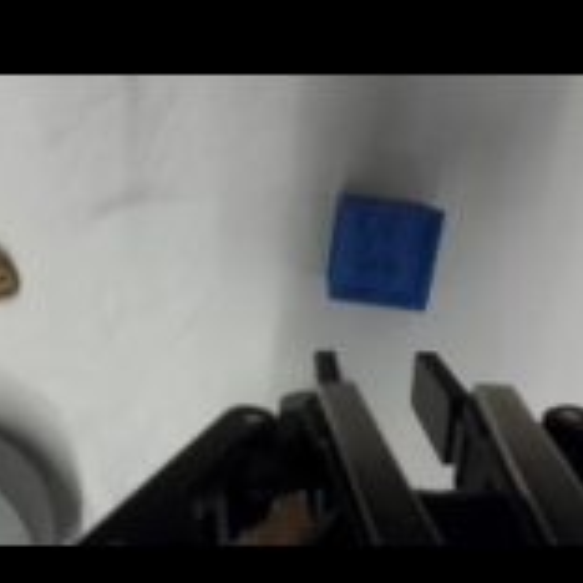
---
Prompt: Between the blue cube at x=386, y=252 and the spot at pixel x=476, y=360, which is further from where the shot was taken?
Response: the spot at pixel x=476, y=360

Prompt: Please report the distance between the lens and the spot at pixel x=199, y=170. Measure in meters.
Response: 0.288 m

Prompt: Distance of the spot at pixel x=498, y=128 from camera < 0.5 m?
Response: yes

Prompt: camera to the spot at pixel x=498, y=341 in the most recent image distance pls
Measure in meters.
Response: 0.300 m

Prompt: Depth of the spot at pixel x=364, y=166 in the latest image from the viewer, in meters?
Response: 0.283 m

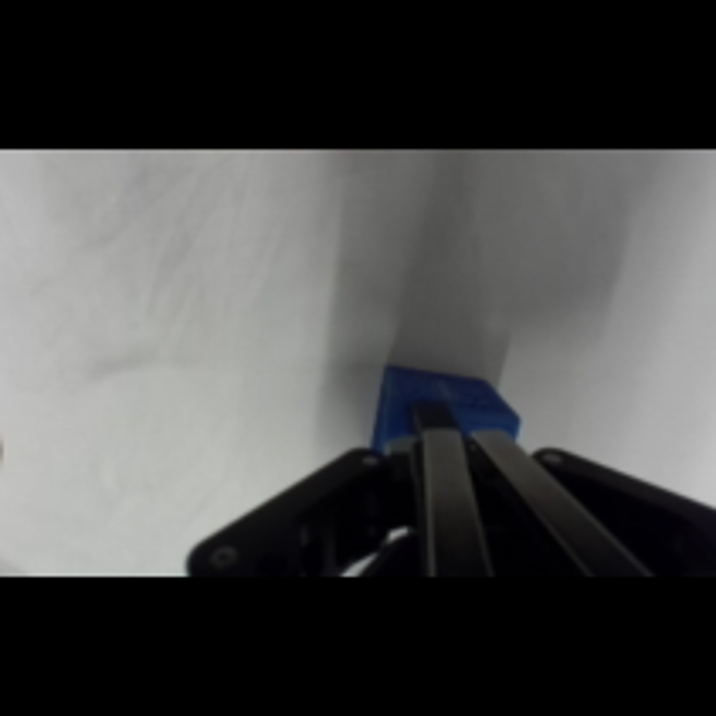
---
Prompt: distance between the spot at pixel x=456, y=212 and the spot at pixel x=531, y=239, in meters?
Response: 0.038 m

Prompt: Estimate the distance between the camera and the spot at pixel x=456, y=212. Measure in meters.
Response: 0.196 m

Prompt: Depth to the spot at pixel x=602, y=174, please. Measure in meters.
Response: 0.191 m

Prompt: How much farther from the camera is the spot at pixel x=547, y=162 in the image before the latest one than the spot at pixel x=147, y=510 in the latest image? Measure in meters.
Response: 0.046 m

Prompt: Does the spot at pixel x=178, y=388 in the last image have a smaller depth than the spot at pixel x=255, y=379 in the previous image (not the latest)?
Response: yes

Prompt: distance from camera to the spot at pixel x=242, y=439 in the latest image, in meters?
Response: 0.221 m

